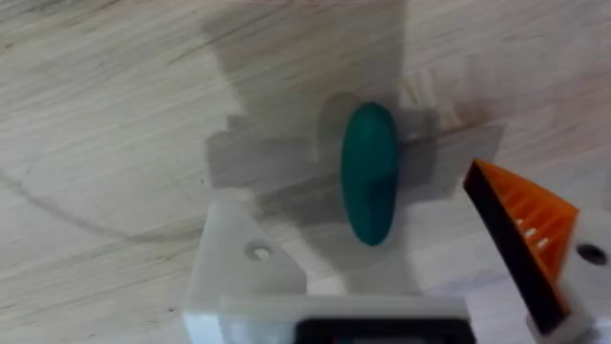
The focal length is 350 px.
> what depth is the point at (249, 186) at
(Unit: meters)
~0.208 m
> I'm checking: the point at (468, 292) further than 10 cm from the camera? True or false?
true
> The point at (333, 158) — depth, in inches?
~8.1 in
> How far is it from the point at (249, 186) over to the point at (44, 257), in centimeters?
~13.6 cm
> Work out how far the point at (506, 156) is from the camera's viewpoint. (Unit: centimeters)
~22.0 cm
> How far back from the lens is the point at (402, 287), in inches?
~10.5 in
